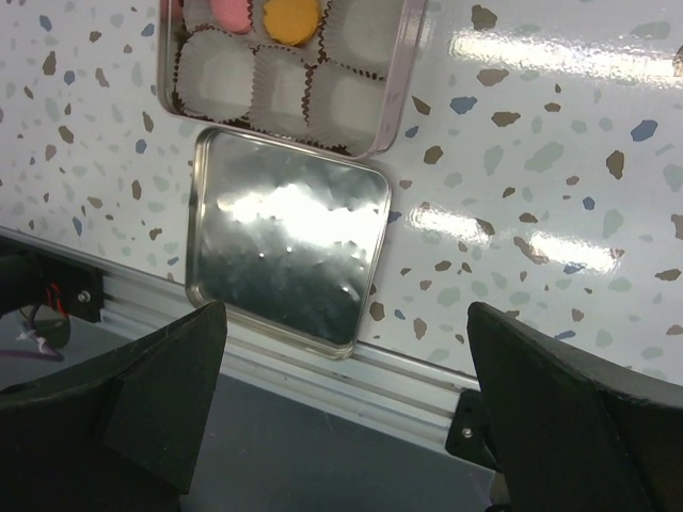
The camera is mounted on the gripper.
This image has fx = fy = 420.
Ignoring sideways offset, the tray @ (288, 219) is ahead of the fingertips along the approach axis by eight inches.
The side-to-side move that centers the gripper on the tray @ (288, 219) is two inches left.
